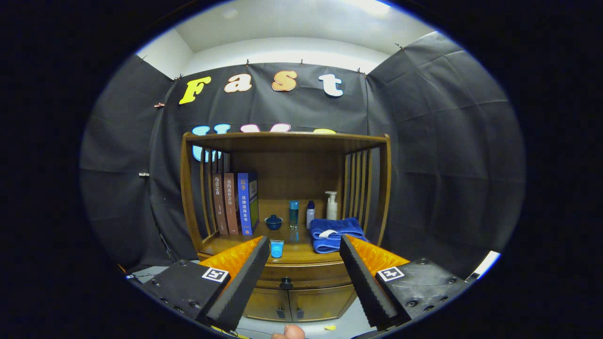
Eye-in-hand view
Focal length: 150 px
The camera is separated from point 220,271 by 6.2 cm.
